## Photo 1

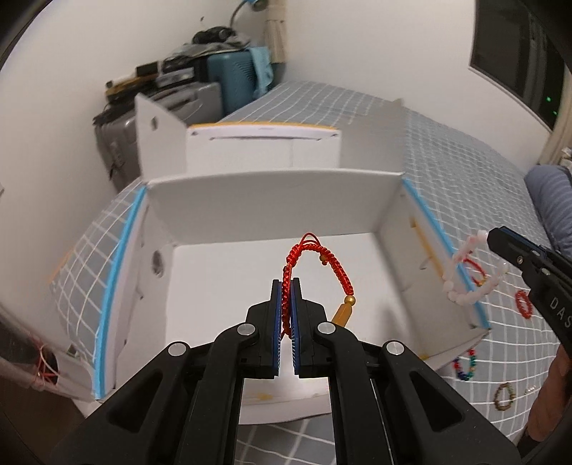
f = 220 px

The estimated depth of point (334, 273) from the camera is 11.6 inches.
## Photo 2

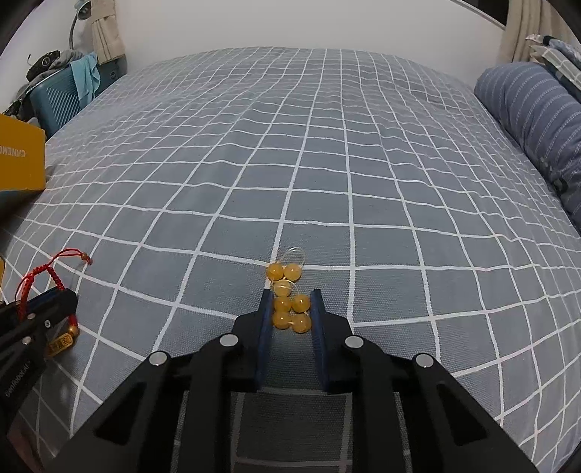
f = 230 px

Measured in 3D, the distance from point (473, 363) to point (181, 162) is 11.7 inches.
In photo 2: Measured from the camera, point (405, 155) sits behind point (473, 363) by 6.4 inches.
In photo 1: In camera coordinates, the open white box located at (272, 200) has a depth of 10.5 inches.
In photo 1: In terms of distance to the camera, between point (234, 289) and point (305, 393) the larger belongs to point (234, 289).
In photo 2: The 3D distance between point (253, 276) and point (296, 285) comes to 1.0 inches.
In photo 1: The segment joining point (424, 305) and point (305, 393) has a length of 7.1 inches.
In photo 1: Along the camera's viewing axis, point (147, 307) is 7.7 inches out.
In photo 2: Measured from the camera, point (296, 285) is 5.0 inches away.
